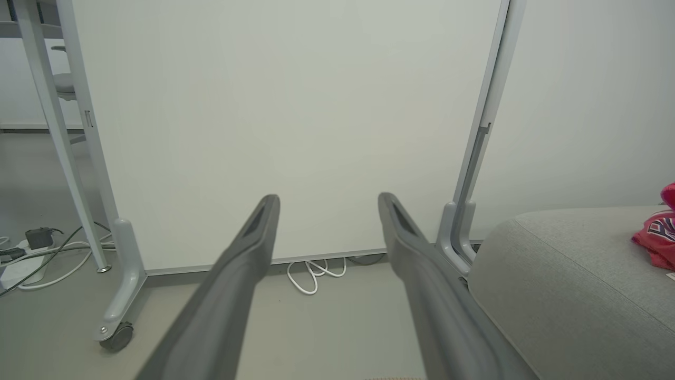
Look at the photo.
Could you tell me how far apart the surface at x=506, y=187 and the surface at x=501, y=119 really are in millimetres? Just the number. 251
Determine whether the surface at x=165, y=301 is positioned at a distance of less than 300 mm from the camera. No.
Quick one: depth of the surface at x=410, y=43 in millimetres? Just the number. 631
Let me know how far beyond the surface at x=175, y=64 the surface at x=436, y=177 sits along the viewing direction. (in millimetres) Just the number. 257
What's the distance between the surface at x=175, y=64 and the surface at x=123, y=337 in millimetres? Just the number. 632
